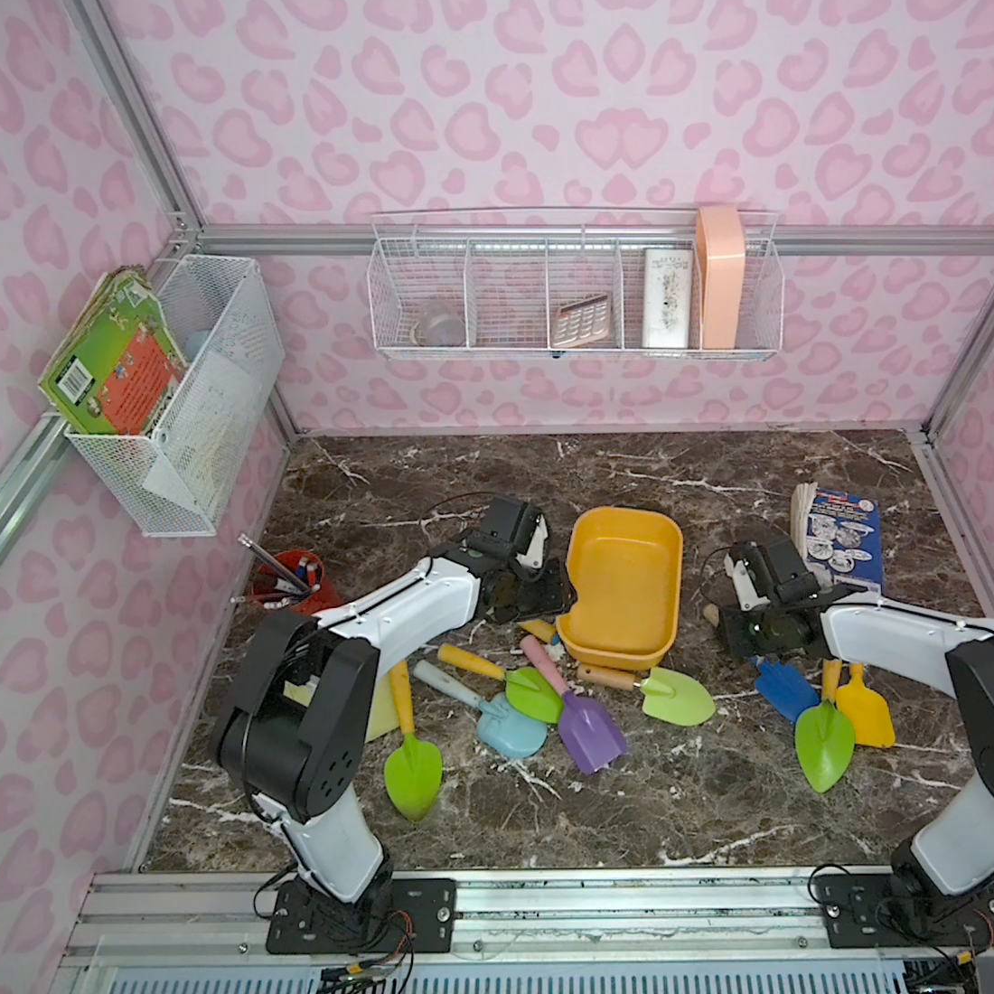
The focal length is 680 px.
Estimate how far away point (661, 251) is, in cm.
95.0
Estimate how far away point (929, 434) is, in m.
1.249
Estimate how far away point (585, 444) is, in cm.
122.1
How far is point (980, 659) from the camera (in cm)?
49.0
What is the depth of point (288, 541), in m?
1.089
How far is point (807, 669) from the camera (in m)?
0.938
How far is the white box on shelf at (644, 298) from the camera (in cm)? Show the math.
Edges: (643, 349), (644, 248)
True size ≈ 13.8 cm
Apparent size = sqrt((644 - 643)^2 + (349 - 248)^2) = 101 px
Depth = focal length * true size / apparent size = 680 * 13.8 / 101 = 92.9 cm
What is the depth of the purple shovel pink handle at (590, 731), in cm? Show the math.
Edges: (573, 696), (608, 766)
True size ≈ 9.5 cm
Apparent size = sqrt((608 - 573)^2 + (766 - 696)^2) = 78 px
Depth = focal length * true size / apparent size = 680 * 9.5 / 78 = 82.8 cm
